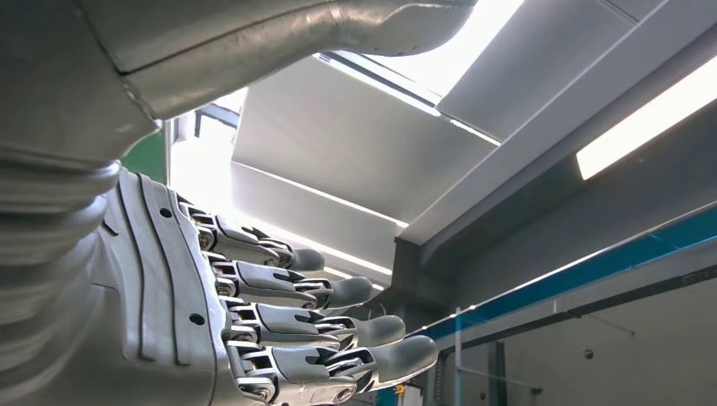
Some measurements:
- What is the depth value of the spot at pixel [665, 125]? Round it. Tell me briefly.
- 1.6 meters from the camera.
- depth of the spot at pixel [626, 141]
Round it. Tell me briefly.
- Close to 1.7 meters.
